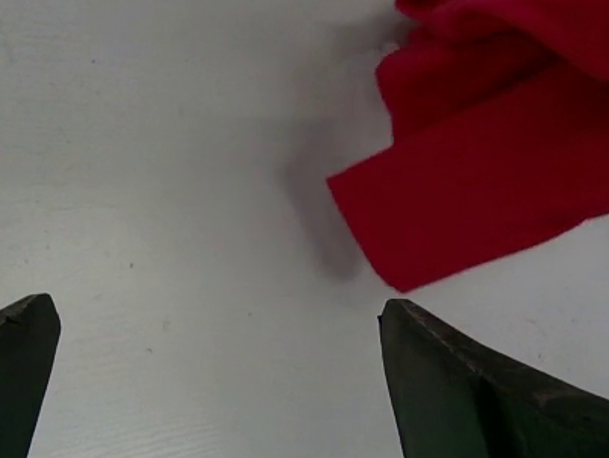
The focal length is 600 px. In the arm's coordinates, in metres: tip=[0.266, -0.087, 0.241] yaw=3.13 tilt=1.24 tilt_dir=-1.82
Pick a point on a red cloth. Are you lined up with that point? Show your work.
Red cloth: pixel (559, 87)
Where the gripper would land if it went straight down: (4, 365)
Offset right in the image ≈ 0.267 m
Offset up in the image ≈ 0.169 m
Image right, in the arm's axes = (cos(yaw), sin(yaw)) = (cos(3.13), sin(3.13)) = (-1.000, 0.012)
Image up, in the arm's axes = (-sin(yaw), cos(yaw)) = (-0.012, -1.000)
Move = offset right * image right + offset up * image up = 0.267 * (-1.000, 0.012) + 0.169 * (-0.012, -1.000) = (-0.269, -0.166) m
Goal = tip + move = (0.266, -0.087) + (-0.269, -0.166) = (-0.003, -0.253) m
Length of the move = sqrt((-0.269)^2 + (-0.166)^2) = 0.316 m
Lined up (within 0.02 m)? 0.316 >= 0.02, so no
